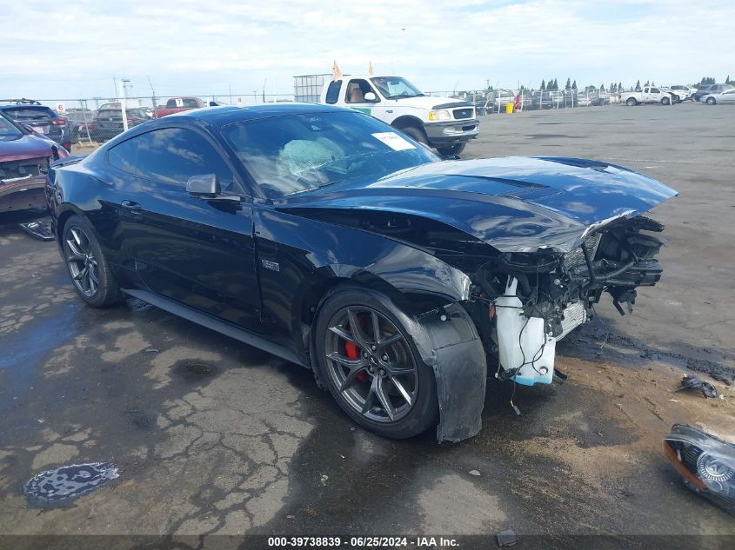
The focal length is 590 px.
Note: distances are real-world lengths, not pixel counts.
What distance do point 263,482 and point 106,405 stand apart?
1403 mm

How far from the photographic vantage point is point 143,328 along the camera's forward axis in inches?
191

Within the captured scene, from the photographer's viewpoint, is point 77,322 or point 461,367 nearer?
point 461,367

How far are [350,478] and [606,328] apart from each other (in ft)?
8.50

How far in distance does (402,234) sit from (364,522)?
1.34 m

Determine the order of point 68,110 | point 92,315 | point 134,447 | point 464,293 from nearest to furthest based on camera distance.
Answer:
1. point 464,293
2. point 134,447
3. point 92,315
4. point 68,110

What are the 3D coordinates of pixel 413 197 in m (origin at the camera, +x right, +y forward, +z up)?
(0.24, 3.09, 0.41)

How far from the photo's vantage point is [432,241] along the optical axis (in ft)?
9.23

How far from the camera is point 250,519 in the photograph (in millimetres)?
2592

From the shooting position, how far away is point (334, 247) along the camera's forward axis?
121 inches

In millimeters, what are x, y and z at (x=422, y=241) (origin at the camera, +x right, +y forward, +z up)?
(266, 2844, 160)

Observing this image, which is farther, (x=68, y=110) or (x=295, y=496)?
(x=68, y=110)

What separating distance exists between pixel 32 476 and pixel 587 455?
2814 mm

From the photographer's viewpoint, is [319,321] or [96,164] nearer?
[319,321]

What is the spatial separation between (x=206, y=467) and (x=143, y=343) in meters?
1.89

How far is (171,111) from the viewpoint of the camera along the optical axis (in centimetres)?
2406

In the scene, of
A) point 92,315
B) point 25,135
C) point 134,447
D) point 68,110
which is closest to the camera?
point 134,447

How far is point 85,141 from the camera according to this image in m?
23.4

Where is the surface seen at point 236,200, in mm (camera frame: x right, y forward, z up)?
(-796, 3551, 453)

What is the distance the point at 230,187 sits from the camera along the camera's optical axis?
3654 millimetres

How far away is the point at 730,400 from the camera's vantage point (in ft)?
11.2

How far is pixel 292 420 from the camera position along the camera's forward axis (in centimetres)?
339

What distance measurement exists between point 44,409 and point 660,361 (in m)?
3.98
